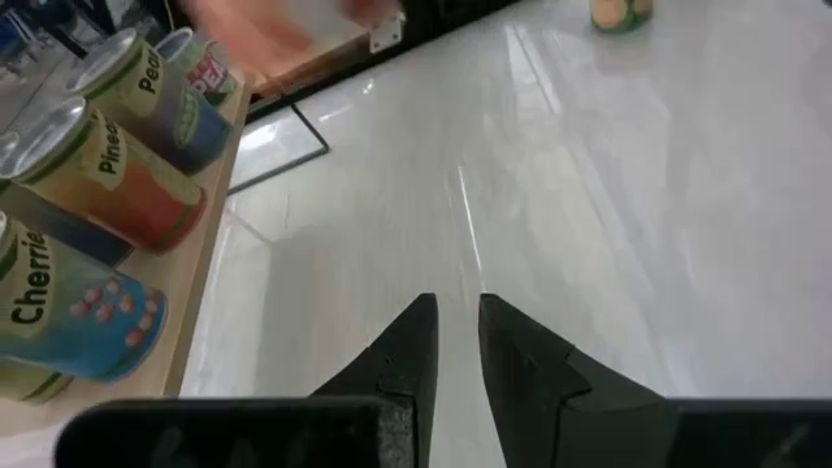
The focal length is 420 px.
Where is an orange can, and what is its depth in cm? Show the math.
Pixel: (79, 161)
Edge pixels: (81, 215), (137, 140)
Size in the image = sqrt((137 - 81)**2 + (215 - 140)**2) = 94 px
True size ~ 6.0 cm
Distance = focal length * true size / size in the image = 420 * 6.0 / 94 = 26.8 cm
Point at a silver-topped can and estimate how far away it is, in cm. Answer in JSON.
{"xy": [183, 50], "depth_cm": 36.5}
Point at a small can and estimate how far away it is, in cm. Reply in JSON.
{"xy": [137, 89], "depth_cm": 30.3}
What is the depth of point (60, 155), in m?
0.25
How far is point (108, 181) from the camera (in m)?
0.27
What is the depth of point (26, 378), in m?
0.26
